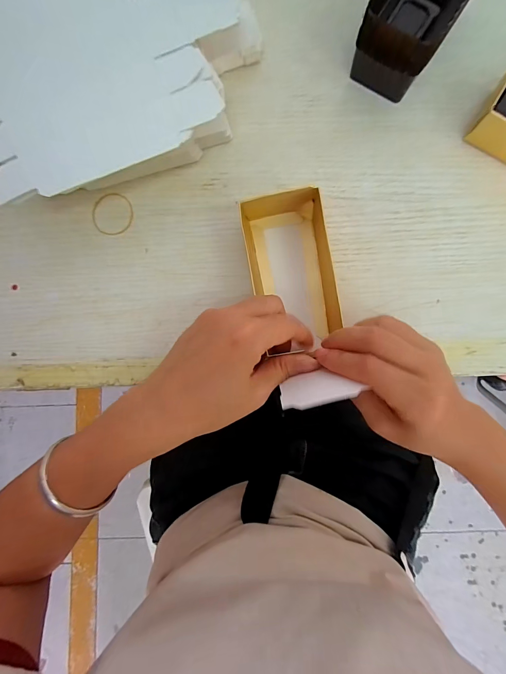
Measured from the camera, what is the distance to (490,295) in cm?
24.5

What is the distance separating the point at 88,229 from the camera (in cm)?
25.8

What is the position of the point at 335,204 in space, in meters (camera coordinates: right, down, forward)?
(0.067, -0.107, 0.254)

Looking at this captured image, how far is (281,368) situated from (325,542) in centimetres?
20.9

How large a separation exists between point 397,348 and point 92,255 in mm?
238

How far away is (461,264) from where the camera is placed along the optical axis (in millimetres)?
248

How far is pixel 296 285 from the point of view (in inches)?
9.73

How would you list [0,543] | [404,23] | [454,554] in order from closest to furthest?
[0,543] → [404,23] → [454,554]

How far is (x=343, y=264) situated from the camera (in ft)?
0.818

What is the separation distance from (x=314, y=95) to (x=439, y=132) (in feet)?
0.359

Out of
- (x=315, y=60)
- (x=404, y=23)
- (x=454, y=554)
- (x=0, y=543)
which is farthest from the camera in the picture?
(x=454, y=554)

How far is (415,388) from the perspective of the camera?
0.567 ft

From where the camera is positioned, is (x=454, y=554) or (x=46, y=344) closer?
(x=46, y=344)

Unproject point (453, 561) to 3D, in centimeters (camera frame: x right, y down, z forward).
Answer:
(57.7, 64.5, 90.2)

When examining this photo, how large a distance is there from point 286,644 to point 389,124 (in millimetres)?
387

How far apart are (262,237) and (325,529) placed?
0.292 m

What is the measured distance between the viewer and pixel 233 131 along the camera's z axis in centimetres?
26.3

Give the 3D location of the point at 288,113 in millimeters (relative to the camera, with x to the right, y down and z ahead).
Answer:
(30, -189, 266)

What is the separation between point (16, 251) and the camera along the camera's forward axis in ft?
0.842

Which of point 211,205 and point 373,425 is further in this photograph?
point 211,205

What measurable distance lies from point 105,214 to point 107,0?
146 millimetres

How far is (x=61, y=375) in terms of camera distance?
0.803 feet

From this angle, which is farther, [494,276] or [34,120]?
[494,276]
